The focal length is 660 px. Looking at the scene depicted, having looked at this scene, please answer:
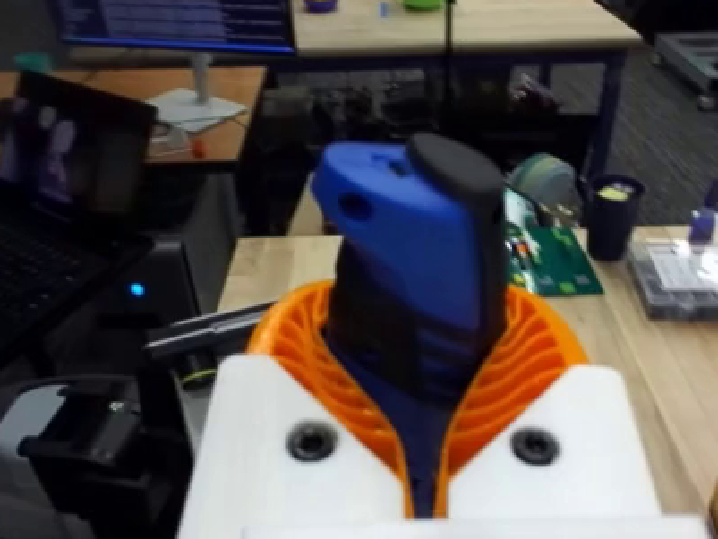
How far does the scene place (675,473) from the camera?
65.2 cm

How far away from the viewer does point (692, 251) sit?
96.7 cm

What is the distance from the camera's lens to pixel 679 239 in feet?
3.32

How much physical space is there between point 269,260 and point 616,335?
544 millimetres

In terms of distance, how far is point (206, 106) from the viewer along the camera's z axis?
1726mm

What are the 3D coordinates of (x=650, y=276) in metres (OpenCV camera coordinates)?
(0.421, 0.010, 0.918)

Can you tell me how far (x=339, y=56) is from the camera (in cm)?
199.0

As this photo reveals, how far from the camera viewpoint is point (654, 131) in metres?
3.74

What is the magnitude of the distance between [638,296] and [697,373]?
16.7 centimetres

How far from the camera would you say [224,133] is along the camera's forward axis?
1645mm

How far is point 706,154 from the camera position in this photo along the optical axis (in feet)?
11.24

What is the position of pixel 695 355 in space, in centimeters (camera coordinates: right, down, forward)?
(42.9, 11.0, 80.7)

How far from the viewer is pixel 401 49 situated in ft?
6.54

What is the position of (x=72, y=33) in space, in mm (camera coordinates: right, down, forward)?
(-684, -567, 1627)
